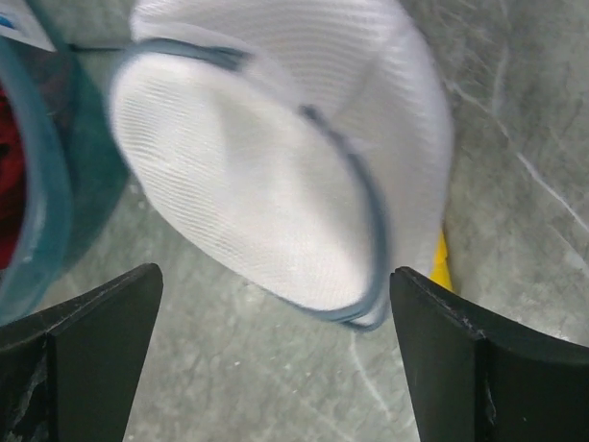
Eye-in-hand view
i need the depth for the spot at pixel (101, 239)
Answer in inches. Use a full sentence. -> Relative to the camera, the spot at pixel (101, 239) sits at a depth of 13.6 inches.
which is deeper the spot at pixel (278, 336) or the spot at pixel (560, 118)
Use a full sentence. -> Comparing the spot at pixel (278, 336) with the spot at pixel (560, 118), the object at greater depth is the spot at pixel (278, 336).
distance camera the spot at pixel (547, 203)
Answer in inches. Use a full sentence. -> Along the camera's viewing axis, the spot at pixel (547, 203) is 7.4 inches out.
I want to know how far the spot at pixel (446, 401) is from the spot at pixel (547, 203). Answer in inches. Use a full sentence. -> Going straight from the spot at pixel (446, 401) to the spot at pixel (547, 203) covers 5.2 inches.
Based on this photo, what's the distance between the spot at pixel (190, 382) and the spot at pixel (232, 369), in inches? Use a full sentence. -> The segment joining the spot at pixel (190, 382) and the spot at pixel (232, 369) has a length of 1.8 inches.
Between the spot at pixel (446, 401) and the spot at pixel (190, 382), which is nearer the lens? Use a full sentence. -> Between the spot at pixel (190, 382) and the spot at pixel (446, 401), the one closer to the camera is the spot at pixel (446, 401).
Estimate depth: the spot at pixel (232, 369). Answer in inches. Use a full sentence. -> The spot at pixel (232, 369) is at a depth of 11.7 inches.
